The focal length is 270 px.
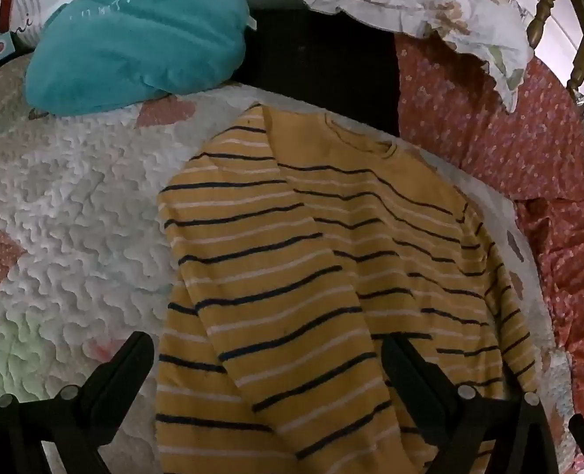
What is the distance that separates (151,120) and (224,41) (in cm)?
15.1

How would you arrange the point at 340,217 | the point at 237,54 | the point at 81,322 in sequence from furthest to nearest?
the point at 237,54 → the point at 340,217 → the point at 81,322

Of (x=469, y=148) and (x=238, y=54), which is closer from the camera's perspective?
(x=238, y=54)

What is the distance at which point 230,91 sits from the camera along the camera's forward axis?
38.3cm

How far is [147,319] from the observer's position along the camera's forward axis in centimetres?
16.7

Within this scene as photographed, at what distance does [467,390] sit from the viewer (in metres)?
0.061

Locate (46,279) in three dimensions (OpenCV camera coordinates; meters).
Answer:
(-0.196, 0.031, 0.148)

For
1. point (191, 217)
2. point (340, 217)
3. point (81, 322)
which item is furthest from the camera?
point (340, 217)

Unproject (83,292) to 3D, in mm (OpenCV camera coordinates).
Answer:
(-159, 40, 158)

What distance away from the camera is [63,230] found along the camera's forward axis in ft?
0.584

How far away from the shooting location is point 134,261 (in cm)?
19.0

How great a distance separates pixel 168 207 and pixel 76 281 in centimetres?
10.2

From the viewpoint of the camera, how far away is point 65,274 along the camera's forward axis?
0.159 metres

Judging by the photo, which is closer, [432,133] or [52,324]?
[52,324]

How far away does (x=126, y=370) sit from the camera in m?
0.070

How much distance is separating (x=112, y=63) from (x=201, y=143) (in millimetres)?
153

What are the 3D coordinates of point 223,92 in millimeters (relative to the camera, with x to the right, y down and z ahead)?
(-103, -231, 376)

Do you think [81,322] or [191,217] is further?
[191,217]

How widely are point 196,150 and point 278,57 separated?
0.218 metres

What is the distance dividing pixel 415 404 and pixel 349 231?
19.5 cm

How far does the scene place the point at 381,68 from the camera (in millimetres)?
353

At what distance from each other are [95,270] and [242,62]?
37.0cm

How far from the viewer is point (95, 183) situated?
0.711 ft
